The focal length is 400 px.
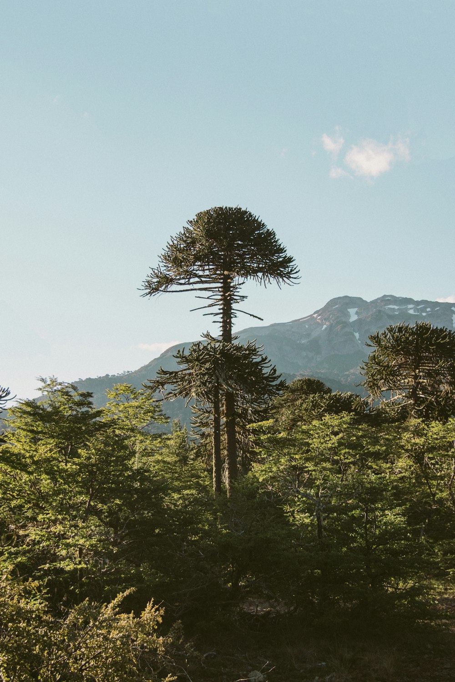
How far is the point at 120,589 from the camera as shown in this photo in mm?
8820

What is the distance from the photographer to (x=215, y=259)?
701 inches

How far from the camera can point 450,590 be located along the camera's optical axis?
14977mm

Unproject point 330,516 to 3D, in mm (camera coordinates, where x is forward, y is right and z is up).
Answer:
(11609, 2984, -5078)

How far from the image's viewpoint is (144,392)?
1991 cm

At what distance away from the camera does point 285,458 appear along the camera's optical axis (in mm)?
13359

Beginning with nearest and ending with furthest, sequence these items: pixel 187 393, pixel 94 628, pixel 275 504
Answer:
pixel 94 628 < pixel 275 504 < pixel 187 393

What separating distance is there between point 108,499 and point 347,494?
21.8 ft

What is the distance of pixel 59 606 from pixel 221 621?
4354mm

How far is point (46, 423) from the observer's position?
11055 millimetres

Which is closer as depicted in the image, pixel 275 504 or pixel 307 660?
pixel 307 660

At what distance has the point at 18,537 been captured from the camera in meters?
10.0

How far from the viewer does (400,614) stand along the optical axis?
1046cm

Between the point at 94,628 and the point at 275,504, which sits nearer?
the point at 94,628

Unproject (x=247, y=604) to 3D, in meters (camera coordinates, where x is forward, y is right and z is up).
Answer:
(14.11, 0.70, -9.26)

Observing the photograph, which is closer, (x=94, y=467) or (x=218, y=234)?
(x=94, y=467)

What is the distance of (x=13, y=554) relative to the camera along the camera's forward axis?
8.53 m

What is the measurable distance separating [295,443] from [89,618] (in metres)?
10.6

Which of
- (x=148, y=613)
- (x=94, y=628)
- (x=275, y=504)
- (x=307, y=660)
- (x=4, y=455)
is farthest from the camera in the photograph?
(x=275, y=504)

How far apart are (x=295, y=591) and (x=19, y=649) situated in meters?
9.07

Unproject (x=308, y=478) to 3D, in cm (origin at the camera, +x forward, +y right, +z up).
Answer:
(1377, 277, -471)

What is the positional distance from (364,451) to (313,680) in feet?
25.4

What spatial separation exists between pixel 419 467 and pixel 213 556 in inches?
375
